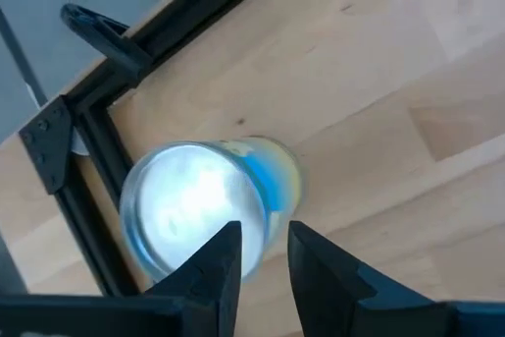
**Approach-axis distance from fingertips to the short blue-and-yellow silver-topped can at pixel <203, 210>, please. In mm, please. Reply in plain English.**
The approach depth from the fingertips to the short blue-and-yellow silver-topped can at pixel <203, 210> is about 25 mm.

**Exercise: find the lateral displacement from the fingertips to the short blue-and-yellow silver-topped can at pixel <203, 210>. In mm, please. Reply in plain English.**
Taken left-right from the claw, the short blue-and-yellow silver-topped can at pixel <203, 210> is located 23 mm to the left.

